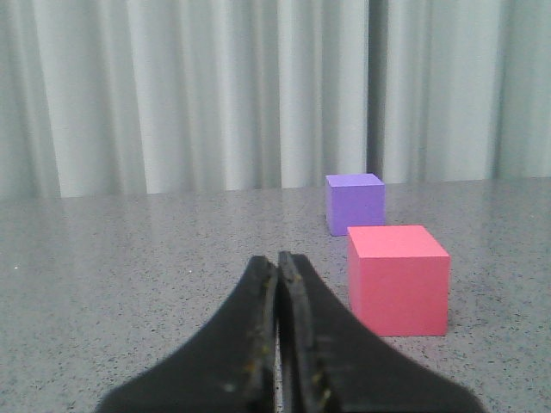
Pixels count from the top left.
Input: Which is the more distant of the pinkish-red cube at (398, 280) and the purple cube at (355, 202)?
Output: purple cube
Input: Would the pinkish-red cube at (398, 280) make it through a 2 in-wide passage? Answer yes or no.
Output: No.
